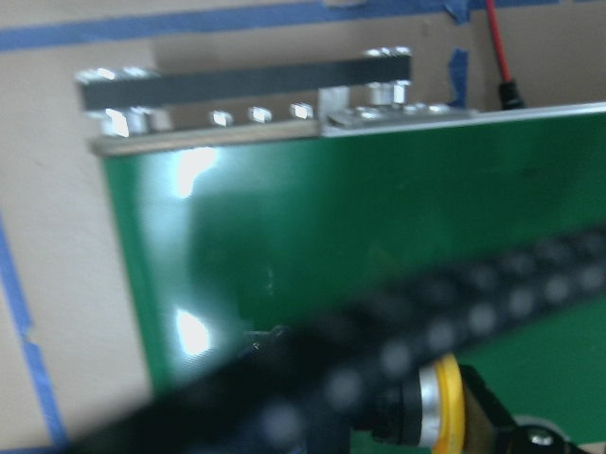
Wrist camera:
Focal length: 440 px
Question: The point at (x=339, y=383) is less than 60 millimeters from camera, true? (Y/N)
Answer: N.

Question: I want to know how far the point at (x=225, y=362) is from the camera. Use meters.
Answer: Roughly 0.108 meters.

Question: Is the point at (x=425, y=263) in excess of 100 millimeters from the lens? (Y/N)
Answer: Y.

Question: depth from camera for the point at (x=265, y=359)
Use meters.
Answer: Roughly 0.103 meters.

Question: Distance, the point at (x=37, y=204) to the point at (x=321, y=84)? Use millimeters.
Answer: Roughly 152 millimeters.

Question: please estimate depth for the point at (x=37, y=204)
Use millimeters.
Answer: Roughly 218 millimeters.

